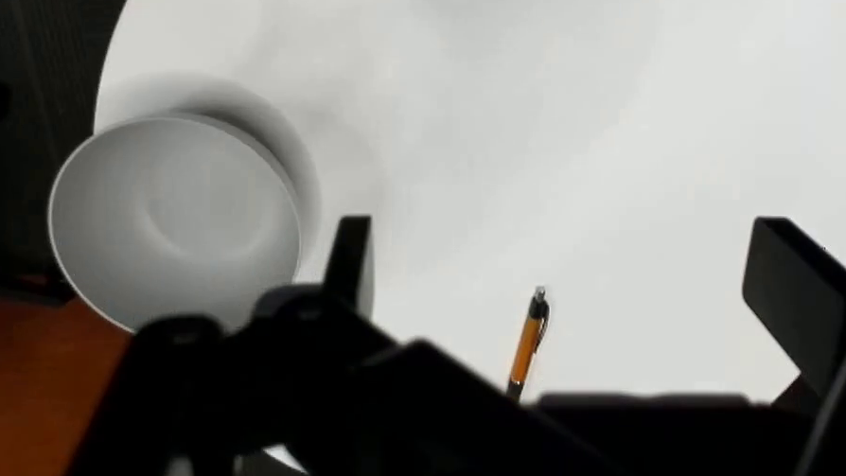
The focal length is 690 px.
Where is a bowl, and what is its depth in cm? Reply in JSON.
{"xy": [186, 218], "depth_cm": 53.3}
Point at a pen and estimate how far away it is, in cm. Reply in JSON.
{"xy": [529, 343], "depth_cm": 57.6}
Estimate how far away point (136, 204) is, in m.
0.525
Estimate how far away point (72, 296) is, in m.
1.373
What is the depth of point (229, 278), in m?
0.532
